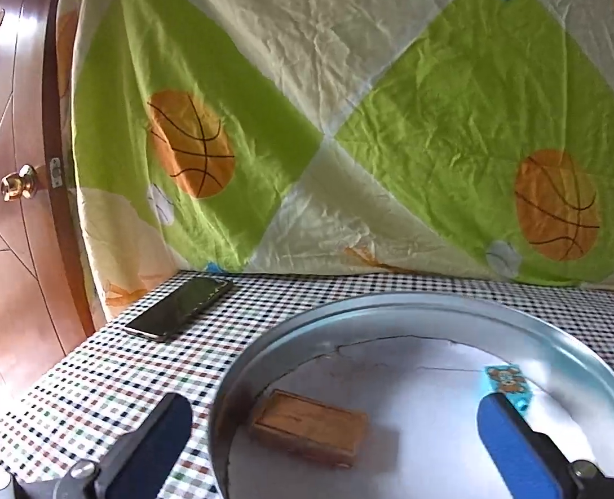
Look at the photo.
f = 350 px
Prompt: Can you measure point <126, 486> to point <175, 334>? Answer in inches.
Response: 12.7 in.

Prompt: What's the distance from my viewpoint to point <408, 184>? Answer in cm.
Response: 42.4 cm.

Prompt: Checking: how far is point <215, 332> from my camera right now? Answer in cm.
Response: 36.3 cm.

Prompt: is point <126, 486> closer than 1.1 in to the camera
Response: No.

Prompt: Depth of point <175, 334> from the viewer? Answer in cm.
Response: 36.2 cm.

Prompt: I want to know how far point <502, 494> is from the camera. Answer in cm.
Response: 14.5 cm.

